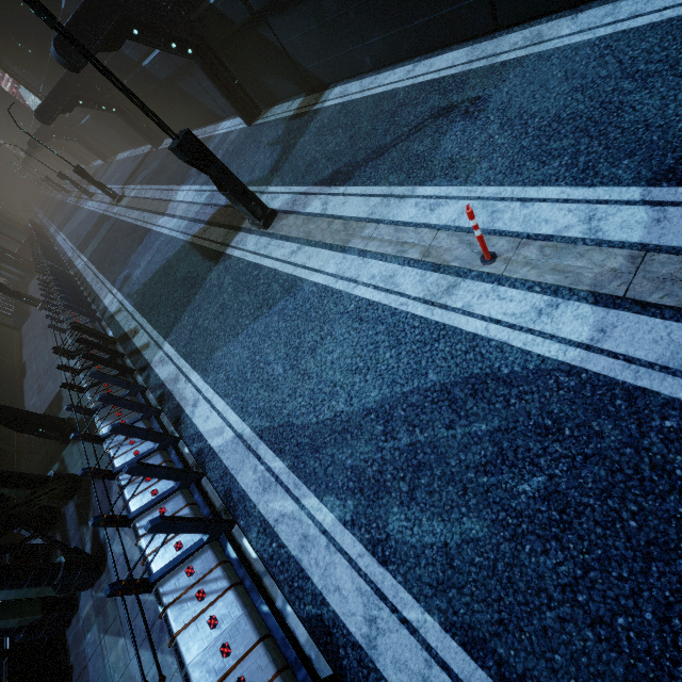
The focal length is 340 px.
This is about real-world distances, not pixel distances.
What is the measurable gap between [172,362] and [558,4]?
33.4ft

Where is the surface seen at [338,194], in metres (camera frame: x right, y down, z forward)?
(-0.06, -3.13, 7.28)

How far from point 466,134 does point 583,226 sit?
292cm

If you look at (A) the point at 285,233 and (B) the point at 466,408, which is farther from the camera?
(A) the point at 285,233

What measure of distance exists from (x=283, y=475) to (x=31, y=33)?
27402 mm

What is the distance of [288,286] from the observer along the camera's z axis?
686 centimetres

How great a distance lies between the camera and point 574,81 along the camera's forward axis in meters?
5.00

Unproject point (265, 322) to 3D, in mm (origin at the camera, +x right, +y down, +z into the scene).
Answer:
(-1490, -370, 6762)

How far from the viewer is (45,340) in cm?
1622

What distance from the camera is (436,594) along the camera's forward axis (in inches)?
129

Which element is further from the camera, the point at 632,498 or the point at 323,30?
the point at 323,30

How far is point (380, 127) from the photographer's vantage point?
7.47m

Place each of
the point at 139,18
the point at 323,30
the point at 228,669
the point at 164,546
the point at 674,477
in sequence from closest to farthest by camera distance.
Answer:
1. the point at 674,477
2. the point at 228,669
3. the point at 164,546
4. the point at 323,30
5. the point at 139,18

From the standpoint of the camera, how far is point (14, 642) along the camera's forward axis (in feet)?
18.8

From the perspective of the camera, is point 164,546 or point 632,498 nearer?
point 632,498

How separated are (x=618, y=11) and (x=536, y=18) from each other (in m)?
1.45

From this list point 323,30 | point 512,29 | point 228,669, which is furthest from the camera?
point 323,30

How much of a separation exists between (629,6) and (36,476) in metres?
13.7

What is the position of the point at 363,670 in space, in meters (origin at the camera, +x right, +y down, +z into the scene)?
(0.22, 3.22, 3.33)

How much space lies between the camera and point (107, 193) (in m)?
19.8

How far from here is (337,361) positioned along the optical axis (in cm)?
525

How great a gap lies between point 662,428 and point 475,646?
2.45 m

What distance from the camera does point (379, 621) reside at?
3.44 m
